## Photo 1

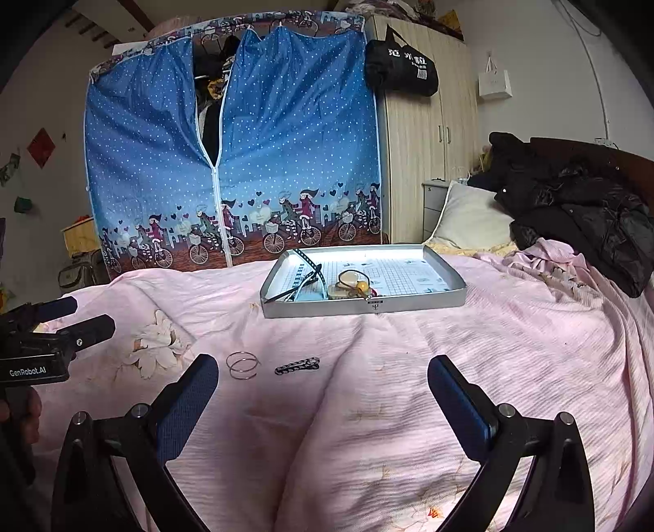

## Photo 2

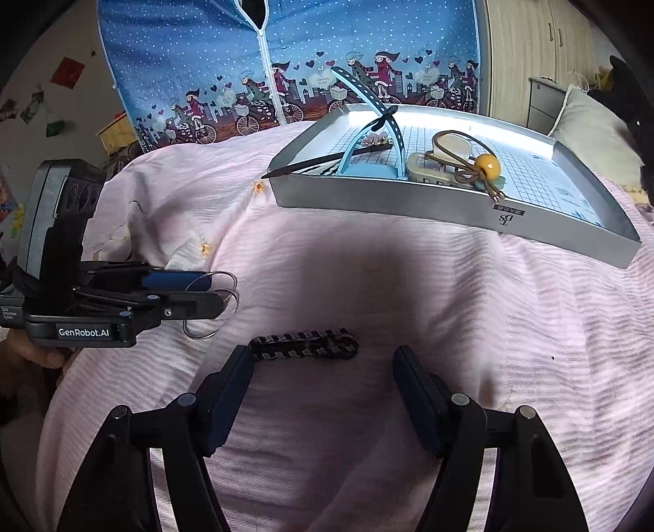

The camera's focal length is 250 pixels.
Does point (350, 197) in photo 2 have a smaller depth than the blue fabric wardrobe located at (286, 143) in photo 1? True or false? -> True.
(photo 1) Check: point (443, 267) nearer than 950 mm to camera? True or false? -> True.
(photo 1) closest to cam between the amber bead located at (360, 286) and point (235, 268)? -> amber bead located at (360, 286)
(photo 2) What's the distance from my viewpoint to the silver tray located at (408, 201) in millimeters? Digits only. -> 158
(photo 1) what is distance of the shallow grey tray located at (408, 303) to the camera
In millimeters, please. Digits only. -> 382
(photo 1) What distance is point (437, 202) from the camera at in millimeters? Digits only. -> 1159
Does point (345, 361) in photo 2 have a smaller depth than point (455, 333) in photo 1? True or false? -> True.
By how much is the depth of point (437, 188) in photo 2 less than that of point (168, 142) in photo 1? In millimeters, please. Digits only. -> 713
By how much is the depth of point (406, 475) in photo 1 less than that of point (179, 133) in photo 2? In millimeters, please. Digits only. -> 665
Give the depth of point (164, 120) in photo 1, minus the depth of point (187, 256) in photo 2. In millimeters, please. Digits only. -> 599
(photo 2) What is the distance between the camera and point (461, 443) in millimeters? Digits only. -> 53
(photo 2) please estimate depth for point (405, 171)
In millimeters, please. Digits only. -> 166
